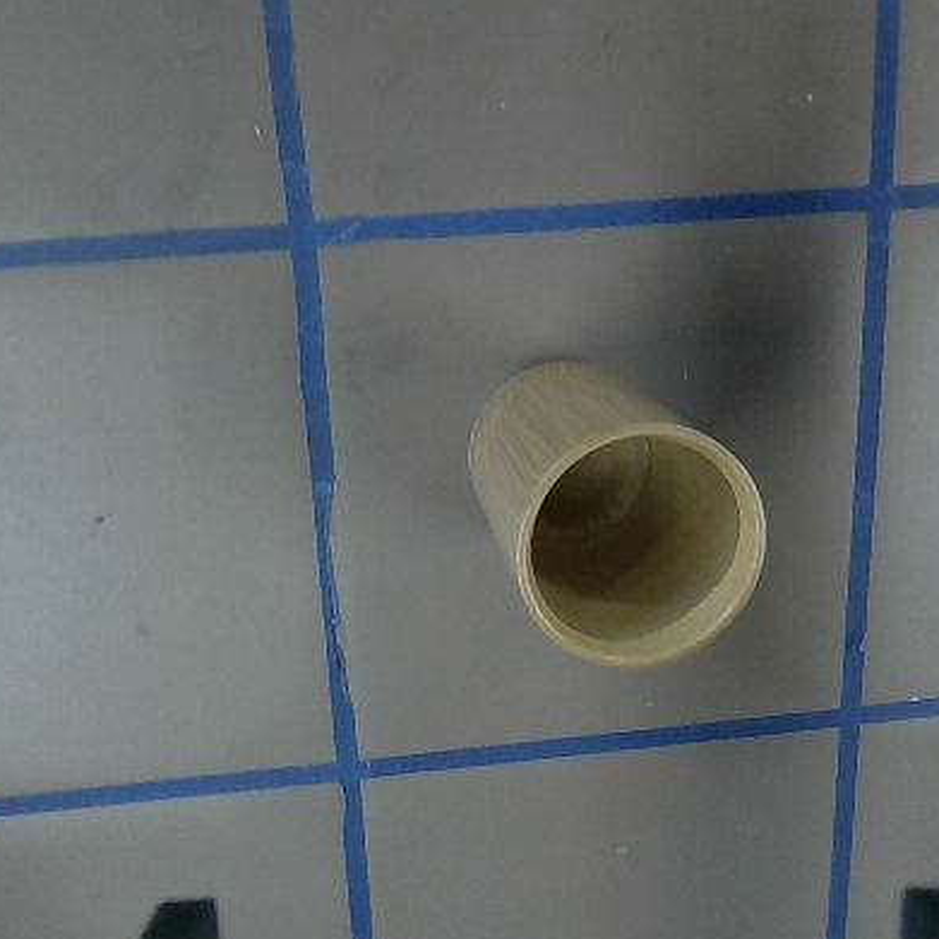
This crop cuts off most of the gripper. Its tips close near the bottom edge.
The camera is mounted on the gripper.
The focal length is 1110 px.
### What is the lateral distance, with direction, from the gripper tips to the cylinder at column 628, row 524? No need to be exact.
Right: 5 cm.

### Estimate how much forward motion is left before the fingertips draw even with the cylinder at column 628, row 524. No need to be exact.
31 cm.

